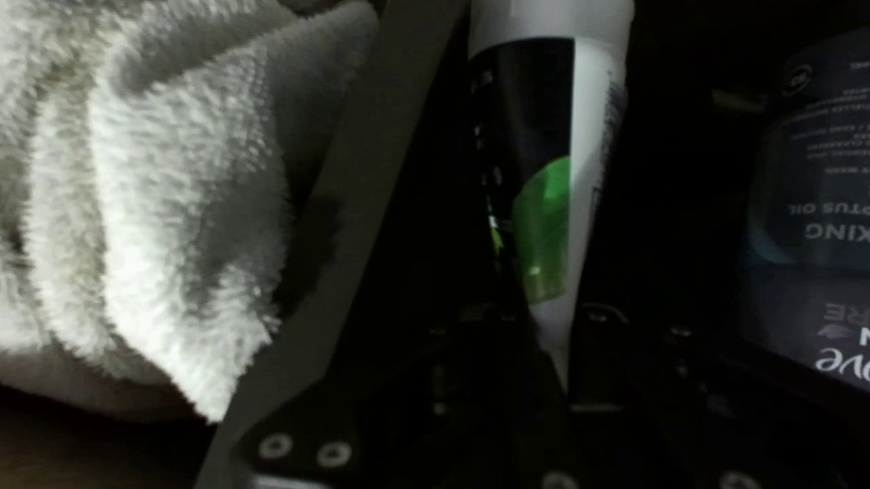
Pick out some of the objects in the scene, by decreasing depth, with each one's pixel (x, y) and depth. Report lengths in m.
1. dark blue bottle: [805, 297], 0.153 m
2. white fluffy towel: [151, 153], 0.105 m

